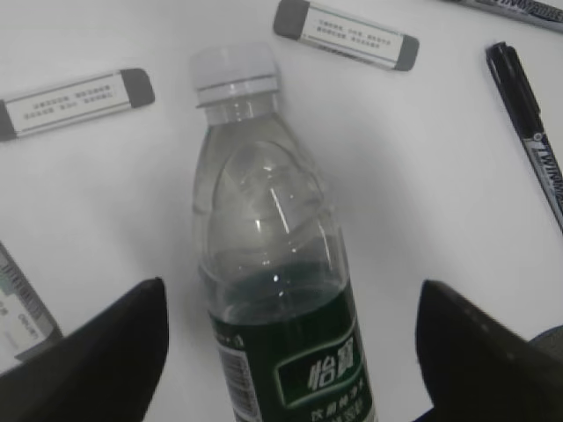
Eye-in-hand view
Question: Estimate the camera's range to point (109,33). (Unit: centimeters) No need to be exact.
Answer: 18

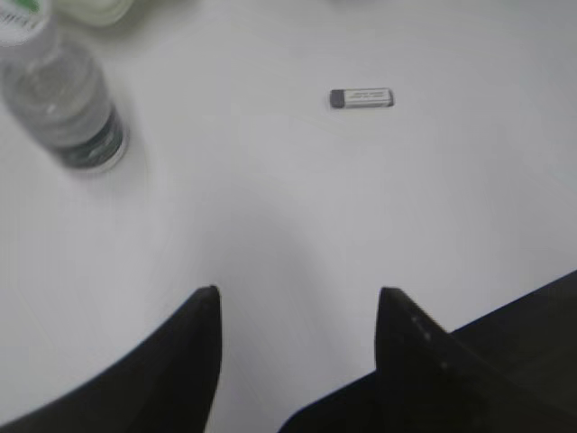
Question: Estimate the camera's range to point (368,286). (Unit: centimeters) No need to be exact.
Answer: 39

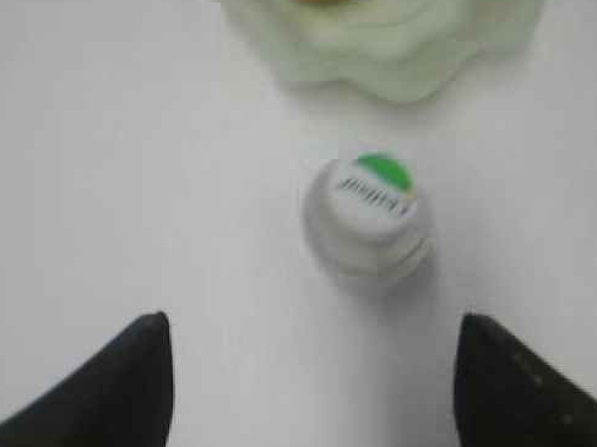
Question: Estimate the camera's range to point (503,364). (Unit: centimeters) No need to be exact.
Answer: 10

